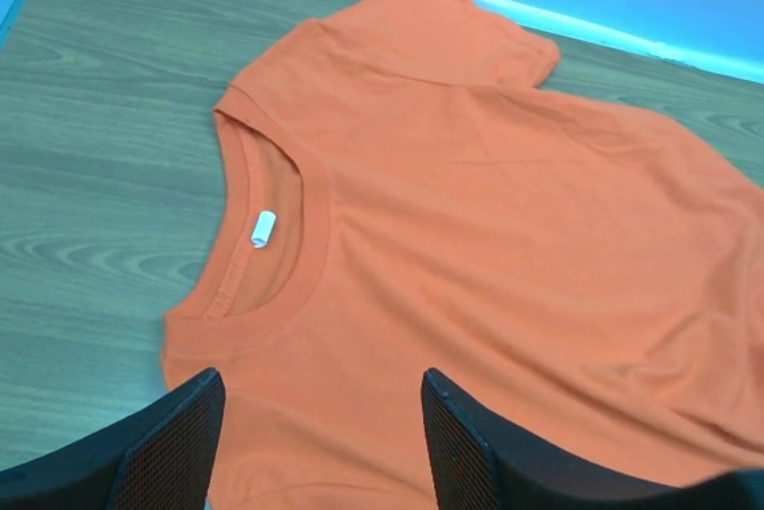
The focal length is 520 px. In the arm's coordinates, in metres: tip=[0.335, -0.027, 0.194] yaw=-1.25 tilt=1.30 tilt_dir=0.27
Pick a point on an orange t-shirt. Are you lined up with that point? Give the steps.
Orange t-shirt: pixel (549, 248)
Where the gripper would land if it went straight down: (281, 466)
Offset right in the picture ≈ 0.196 m
Offset up in the picture ≈ 0.166 m
Picture right, in the arm's axes = (cos(yaw), sin(yaw)) = (cos(-1.25), sin(-1.25)) = (0.315, -0.949)
Picture up, in the arm's axes = (-sin(yaw), cos(yaw)) = (0.949, 0.315)
Move = offset right × picture right + offset up × picture up = 0.196 × (0.315, -0.949) + 0.166 × (0.949, 0.315) = (0.219, -0.134) m
Target = tip + move = (0.335, -0.027) + (0.219, -0.134) = (0.554, -0.161) m
Length of the move = √(0.219² + (-0.134)²) = 0.257 m
Lined up (within 0.02 m)? 0.257 ≥ 0.02, so no
